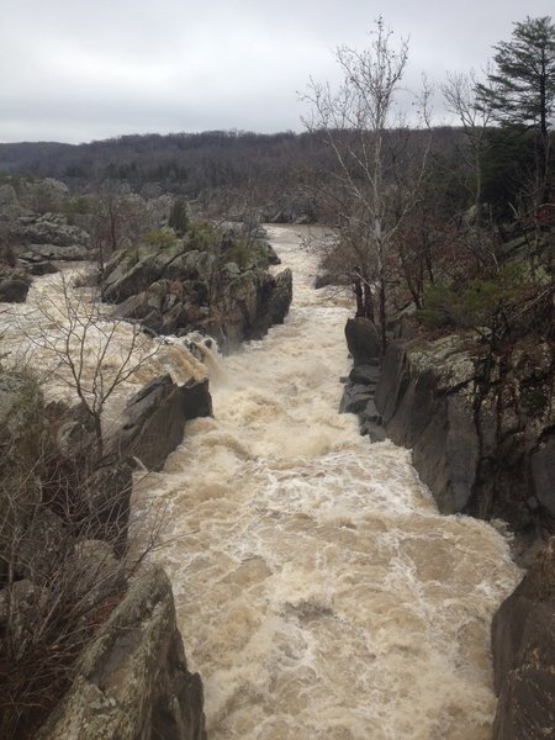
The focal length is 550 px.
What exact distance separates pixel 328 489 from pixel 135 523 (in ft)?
13.5

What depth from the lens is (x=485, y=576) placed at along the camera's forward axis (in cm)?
908

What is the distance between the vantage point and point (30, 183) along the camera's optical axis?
6181 cm

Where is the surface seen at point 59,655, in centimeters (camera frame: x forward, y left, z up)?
(493, 197, -258)

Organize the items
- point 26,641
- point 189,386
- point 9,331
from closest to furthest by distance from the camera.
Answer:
1. point 26,641
2. point 189,386
3. point 9,331

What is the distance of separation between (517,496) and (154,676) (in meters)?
7.23

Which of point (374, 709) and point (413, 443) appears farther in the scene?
point (413, 443)

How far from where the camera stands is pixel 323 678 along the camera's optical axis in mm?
7398

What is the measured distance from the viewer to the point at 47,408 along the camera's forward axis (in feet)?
39.7

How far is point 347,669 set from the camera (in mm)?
7523

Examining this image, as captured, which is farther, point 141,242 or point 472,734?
point 141,242

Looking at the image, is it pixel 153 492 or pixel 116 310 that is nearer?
pixel 153 492

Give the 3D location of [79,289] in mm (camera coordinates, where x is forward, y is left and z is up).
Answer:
(26438, 9600, 3918)

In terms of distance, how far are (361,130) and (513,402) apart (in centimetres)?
991

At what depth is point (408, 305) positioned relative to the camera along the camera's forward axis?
18.9 metres

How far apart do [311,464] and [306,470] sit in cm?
35

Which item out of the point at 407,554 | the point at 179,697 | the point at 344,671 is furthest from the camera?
the point at 407,554

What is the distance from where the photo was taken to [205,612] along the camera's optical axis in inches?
336

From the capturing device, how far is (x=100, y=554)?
6801 mm

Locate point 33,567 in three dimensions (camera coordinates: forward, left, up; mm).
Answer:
(6160, 2752, -2237)

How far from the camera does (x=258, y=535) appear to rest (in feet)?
34.0

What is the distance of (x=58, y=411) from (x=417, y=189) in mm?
11685

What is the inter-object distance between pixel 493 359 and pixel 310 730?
764 centimetres
